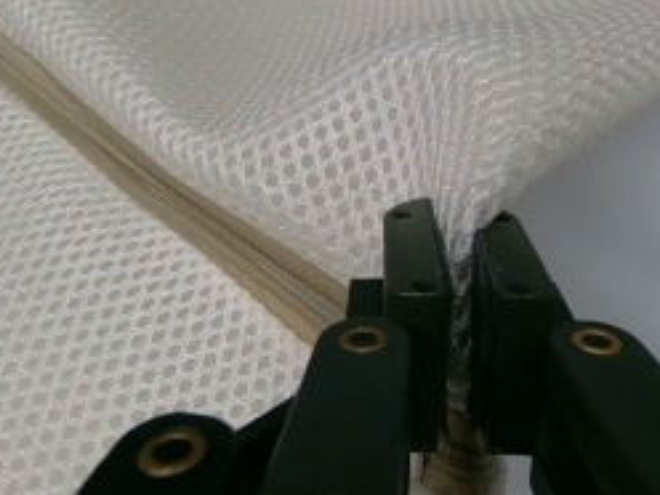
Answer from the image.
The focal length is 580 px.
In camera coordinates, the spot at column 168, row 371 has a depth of 11.6 cm.
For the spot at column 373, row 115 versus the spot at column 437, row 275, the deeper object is the spot at column 373, row 115.
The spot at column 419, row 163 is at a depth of 11.0 cm.
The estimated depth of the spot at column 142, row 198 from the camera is 14.6 cm.
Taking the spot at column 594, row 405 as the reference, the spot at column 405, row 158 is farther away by 5.4 cm.
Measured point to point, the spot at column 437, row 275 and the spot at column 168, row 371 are 6.1 cm apart.
